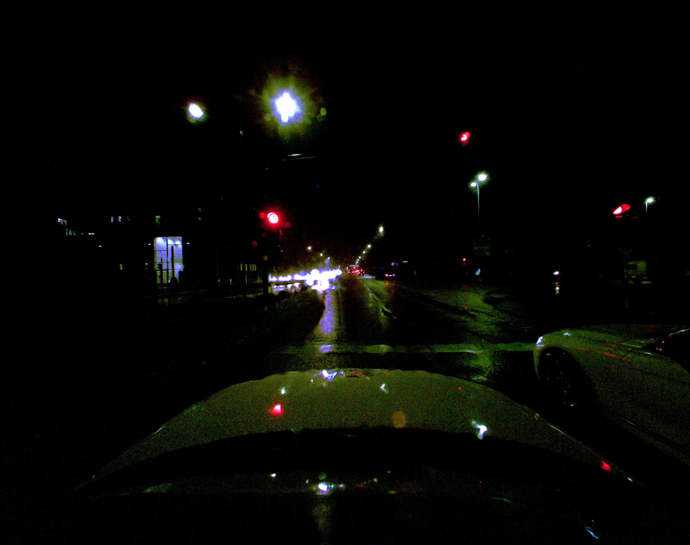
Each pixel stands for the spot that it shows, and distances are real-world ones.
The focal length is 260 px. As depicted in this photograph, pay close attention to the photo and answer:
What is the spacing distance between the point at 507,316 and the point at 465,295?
6415mm

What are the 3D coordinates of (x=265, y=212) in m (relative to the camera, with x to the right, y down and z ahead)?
(-2.89, -1.97, 8.84)

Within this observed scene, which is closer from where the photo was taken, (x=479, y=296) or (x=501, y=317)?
(x=501, y=317)

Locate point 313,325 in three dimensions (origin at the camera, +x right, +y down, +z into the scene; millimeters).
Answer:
(-1066, 1574, 7538)

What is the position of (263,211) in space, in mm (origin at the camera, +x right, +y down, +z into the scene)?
(-2952, -2001, 8821)

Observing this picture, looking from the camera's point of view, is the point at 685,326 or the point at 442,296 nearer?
the point at 685,326

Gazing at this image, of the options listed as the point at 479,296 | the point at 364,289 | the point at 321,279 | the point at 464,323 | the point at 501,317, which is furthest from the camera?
the point at 321,279

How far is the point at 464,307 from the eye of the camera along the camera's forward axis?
10.3 metres

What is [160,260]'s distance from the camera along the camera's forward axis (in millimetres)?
27187

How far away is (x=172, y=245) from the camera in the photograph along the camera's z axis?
2854 cm

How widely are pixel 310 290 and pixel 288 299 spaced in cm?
611

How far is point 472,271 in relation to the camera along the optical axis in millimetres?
47039

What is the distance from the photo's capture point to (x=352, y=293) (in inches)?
670

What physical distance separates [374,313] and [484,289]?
40.2ft

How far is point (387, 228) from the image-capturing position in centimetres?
5832

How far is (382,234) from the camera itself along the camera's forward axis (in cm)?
5871

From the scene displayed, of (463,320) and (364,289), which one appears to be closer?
(463,320)

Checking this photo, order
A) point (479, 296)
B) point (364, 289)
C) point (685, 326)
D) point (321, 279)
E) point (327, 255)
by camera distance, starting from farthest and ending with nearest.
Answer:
point (321, 279), point (327, 255), point (364, 289), point (479, 296), point (685, 326)

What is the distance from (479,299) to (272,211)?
1050 centimetres

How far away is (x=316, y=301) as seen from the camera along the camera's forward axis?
1322 cm

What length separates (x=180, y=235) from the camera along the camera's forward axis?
42.8m

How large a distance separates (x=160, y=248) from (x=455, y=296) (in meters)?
29.8

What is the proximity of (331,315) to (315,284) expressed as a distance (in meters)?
7.96
